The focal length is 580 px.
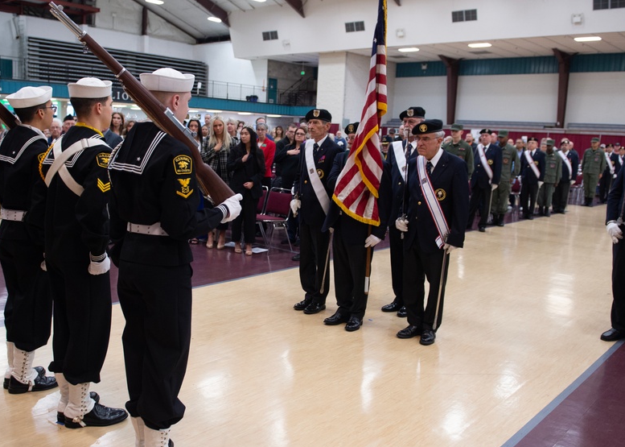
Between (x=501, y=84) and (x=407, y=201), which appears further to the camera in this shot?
(x=501, y=84)

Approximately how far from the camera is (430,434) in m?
3.22

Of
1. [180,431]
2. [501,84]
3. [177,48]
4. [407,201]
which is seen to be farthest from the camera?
[177,48]

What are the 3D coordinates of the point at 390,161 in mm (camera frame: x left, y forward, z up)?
(-712, 5326, 567)

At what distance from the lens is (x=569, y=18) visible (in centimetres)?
1815

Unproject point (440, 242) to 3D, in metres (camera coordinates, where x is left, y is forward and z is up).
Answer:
(-0.99, 4.56, -0.15)

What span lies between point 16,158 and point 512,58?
78.2ft

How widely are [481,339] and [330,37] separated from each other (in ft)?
69.6

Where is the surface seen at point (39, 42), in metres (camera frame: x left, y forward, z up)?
(12.06, 25.07, 8.00)

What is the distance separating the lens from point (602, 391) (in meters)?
3.96

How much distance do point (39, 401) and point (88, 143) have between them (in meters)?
1.60

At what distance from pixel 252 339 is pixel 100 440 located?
1.69 metres

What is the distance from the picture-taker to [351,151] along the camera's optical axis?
497cm

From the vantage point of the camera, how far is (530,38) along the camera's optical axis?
63.9 ft

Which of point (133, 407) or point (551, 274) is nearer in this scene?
point (133, 407)

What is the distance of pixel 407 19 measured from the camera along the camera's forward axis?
21673 mm

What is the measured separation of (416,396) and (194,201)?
6.80 feet

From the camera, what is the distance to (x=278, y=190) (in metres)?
8.36

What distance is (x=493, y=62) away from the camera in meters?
24.6

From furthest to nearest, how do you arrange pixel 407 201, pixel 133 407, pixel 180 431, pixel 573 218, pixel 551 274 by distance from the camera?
1. pixel 573 218
2. pixel 551 274
3. pixel 407 201
4. pixel 180 431
5. pixel 133 407

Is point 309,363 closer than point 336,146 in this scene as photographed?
Yes

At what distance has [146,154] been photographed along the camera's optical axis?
2442 mm

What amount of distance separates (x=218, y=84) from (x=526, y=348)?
2841cm
